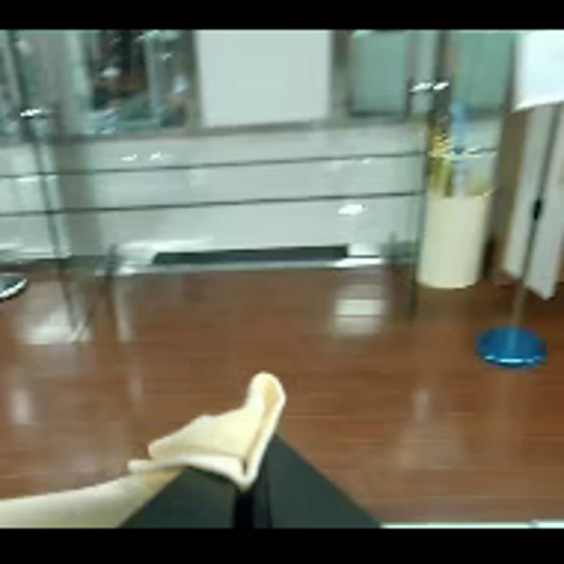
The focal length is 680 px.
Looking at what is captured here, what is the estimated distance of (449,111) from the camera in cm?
134.7

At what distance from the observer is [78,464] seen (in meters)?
0.99

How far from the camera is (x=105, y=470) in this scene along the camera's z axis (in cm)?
98.1

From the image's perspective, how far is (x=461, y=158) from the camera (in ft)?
4.45
